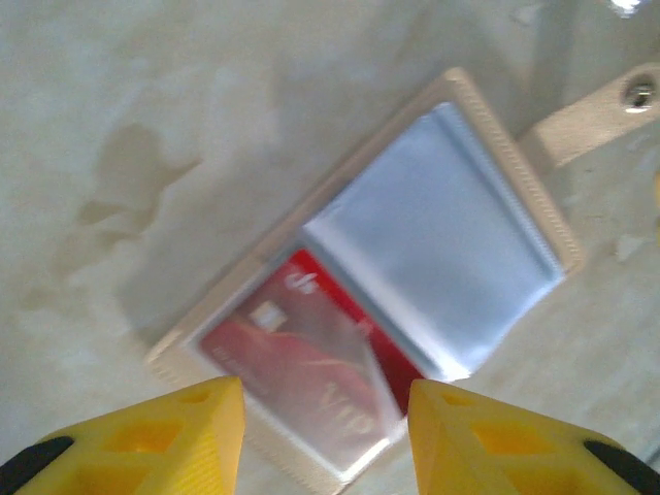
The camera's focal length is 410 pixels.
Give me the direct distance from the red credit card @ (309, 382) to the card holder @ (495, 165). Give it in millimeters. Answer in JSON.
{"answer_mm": 113}
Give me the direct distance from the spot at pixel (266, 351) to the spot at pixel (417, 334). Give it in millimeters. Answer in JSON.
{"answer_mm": 61}
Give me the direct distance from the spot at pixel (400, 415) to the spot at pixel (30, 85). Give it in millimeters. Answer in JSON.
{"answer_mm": 182}
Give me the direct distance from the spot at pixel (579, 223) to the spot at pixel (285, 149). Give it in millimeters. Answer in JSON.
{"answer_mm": 136}
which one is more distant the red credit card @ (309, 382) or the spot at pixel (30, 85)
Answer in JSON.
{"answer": "red credit card @ (309, 382)"}
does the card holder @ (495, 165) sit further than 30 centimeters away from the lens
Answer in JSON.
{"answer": false}
